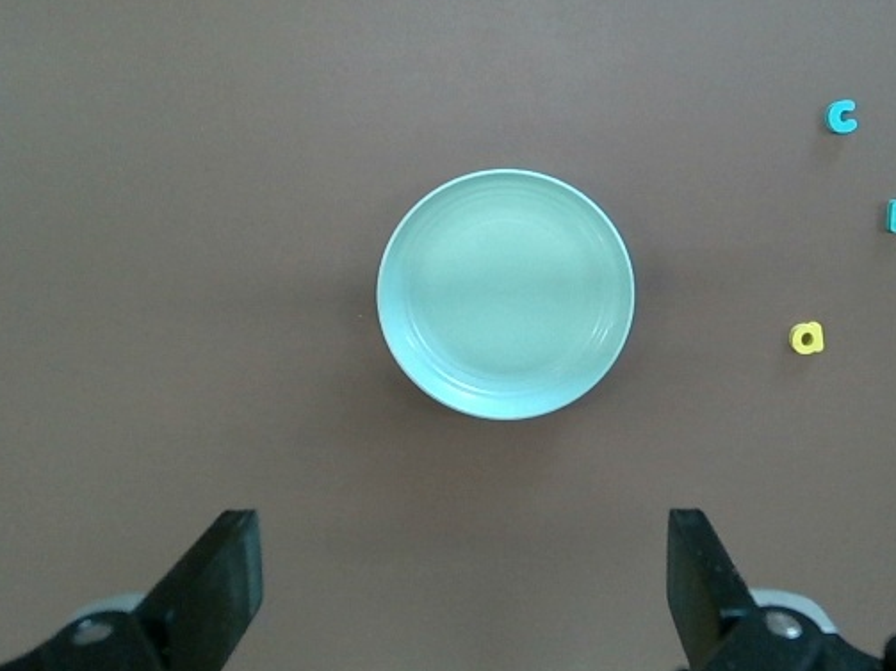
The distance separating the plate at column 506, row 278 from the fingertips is 39 centimeters.
